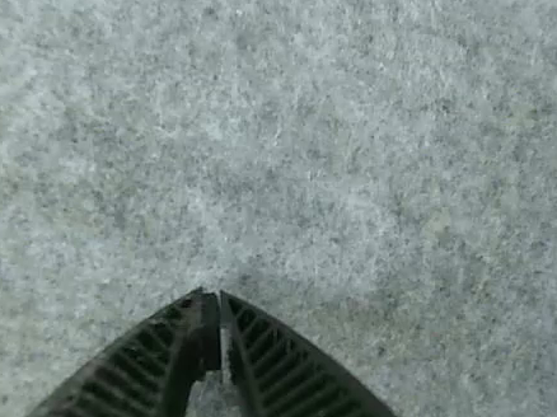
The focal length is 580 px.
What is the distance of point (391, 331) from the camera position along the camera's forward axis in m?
0.146

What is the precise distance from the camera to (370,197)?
0.146 m

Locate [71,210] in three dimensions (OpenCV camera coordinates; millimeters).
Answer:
(-48, 0, 134)

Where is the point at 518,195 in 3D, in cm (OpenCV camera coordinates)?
(6.2, -0.3, 15.3)

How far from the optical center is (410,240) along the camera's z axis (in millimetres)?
148

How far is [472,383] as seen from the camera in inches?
5.85

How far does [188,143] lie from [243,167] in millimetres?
14

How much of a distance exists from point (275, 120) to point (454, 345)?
0.240 ft

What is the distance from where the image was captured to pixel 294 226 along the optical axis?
0.143 meters

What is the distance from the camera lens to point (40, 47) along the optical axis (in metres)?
0.135

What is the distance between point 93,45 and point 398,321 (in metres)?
0.100

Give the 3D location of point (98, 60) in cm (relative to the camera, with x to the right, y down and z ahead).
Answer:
(-4.3, -3.5, 13.7)

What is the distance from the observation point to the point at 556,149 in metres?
0.155

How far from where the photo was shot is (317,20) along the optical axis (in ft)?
0.480

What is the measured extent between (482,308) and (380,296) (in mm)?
27

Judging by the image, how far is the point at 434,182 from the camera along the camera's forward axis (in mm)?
149

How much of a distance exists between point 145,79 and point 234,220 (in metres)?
0.040

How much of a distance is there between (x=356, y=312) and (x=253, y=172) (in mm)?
43
